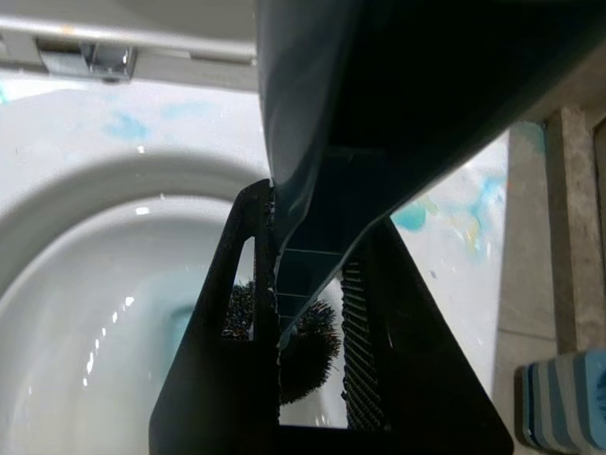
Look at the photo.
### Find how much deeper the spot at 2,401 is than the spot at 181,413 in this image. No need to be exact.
27 cm

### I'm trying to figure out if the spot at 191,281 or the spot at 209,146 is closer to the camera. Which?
The spot at 209,146

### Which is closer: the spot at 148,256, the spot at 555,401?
The spot at 148,256

